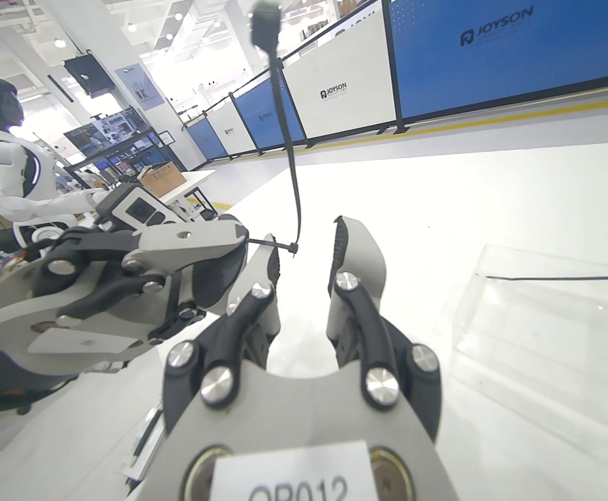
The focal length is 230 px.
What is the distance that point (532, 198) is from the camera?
0.886ft

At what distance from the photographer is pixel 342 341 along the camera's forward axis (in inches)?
3.22

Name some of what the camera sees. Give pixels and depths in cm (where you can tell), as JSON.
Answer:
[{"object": "clear tray", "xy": [523, 327]}, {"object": "black zip tie", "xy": [295, 186]}, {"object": "cardboard box", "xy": [160, 176], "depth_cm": 142.1}]

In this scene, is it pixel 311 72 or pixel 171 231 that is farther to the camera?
pixel 311 72

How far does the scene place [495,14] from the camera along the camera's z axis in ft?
4.48

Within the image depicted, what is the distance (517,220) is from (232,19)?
6113mm

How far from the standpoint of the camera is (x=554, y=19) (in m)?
1.23

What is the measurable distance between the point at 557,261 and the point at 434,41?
7.346 ft

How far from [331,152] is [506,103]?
1.52m

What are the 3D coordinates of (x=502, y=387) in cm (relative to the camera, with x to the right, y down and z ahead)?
(14.0, 10.7, 15.4)

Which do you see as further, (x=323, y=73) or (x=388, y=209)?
(x=323, y=73)

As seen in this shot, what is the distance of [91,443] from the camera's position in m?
1.04

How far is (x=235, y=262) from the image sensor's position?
106 millimetres

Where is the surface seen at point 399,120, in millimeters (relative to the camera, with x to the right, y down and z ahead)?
(935, -1228, 2199)

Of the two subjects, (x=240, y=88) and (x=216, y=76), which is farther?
(x=216, y=76)

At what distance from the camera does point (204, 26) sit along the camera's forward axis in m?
4.25

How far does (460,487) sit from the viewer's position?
0.415ft

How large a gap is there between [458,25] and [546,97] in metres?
0.79
